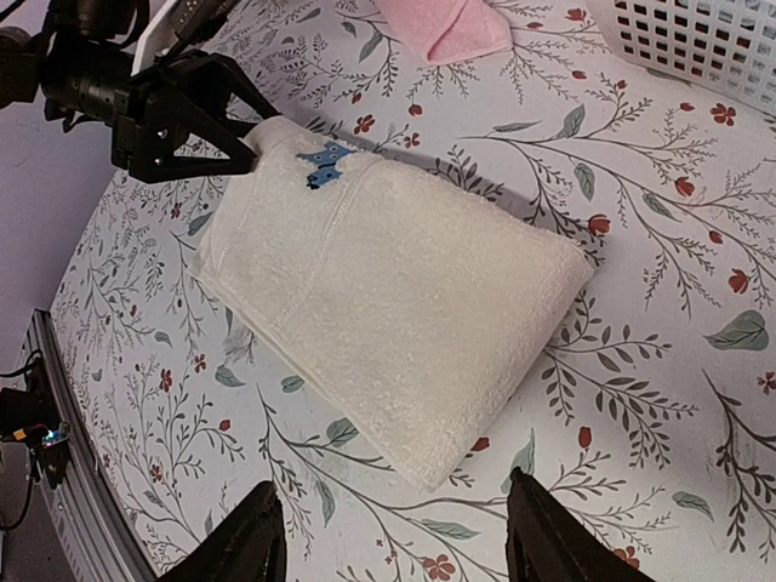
Q1. To slide the basket at (715, 45) to the horizontal centre of the photo, which way should it move, left or right?
A1. left

Q2. Would the NumPy slice img[:, :img.shape[1] // 2] include the part of the basket at (715, 45)?
A2. no

